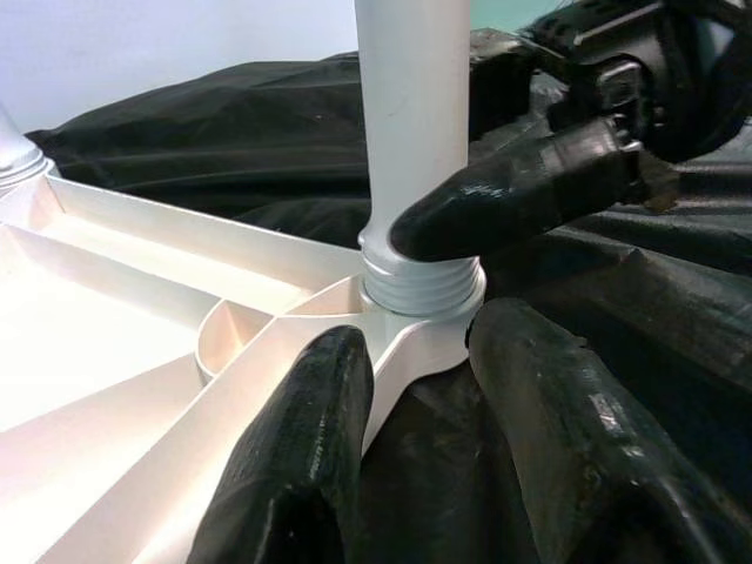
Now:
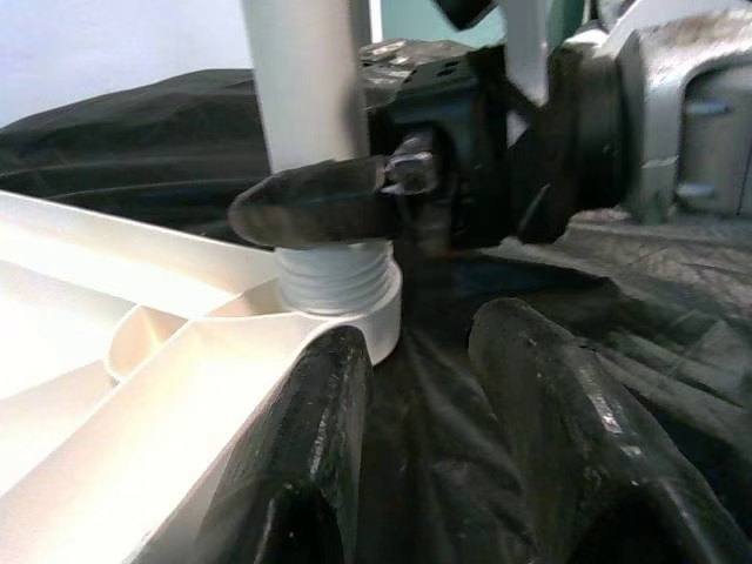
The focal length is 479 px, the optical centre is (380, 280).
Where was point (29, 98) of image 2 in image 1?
[83, 95]
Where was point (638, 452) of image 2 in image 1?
on the gripper
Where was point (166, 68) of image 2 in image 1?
[209, 63]
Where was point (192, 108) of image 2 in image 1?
[240, 102]
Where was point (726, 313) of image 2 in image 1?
out of view
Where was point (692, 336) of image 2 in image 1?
out of view
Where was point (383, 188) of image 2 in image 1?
moved
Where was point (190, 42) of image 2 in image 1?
[232, 37]
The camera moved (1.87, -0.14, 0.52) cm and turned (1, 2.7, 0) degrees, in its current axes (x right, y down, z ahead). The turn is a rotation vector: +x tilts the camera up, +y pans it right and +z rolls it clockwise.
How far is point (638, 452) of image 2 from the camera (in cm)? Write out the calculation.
Same point in image 1: it moves with the camera, so can't triangulate
Depth ≈ 5.8 cm
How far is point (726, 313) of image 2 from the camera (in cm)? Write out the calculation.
Same point in image 1: out of view, so can't triangulate
Depth ≈ 20.3 cm
